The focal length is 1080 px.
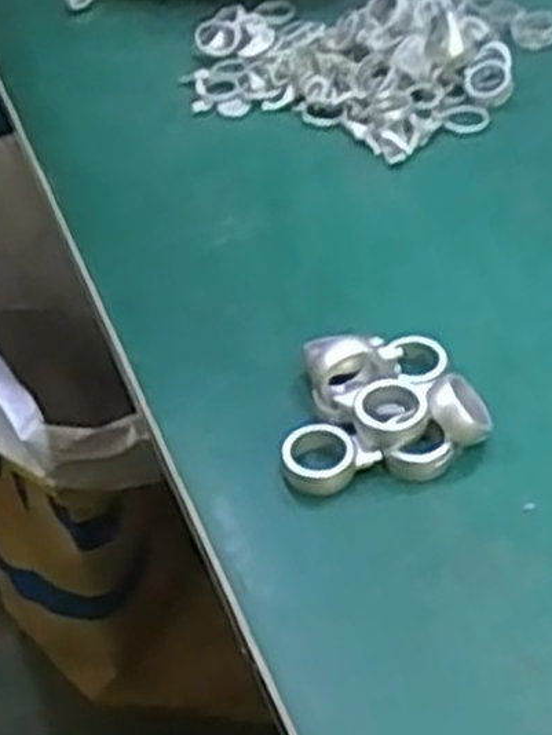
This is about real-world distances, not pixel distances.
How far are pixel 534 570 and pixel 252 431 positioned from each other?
11.7cm

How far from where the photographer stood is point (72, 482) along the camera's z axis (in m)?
0.726

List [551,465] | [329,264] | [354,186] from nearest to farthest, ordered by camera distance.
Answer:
1. [551,465]
2. [329,264]
3. [354,186]

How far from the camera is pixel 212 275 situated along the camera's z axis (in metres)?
0.471

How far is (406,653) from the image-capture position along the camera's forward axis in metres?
0.330

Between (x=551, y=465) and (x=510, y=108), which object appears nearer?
(x=551, y=465)

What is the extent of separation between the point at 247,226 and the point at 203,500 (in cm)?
15.8

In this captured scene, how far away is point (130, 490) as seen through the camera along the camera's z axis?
2.446ft

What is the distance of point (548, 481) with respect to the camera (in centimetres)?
37.7

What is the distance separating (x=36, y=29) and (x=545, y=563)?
1.524 feet

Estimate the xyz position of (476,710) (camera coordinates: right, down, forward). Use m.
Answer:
(0.060, 0.103, 0.314)

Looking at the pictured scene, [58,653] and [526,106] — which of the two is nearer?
[526,106]

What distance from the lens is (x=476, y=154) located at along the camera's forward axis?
0.531 metres

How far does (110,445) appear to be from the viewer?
2.327ft

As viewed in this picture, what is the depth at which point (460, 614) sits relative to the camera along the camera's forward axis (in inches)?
13.34

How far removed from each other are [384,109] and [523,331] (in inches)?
6.43

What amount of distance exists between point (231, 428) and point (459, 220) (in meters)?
0.154

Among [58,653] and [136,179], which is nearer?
[136,179]

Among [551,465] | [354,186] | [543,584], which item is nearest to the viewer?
[543,584]

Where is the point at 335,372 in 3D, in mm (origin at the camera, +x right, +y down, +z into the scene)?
(21, 2, 390)

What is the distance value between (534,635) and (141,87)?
380 millimetres

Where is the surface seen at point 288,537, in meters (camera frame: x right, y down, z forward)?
(0.004, 0.058, 0.364)

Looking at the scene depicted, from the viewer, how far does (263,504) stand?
37.5 centimetres
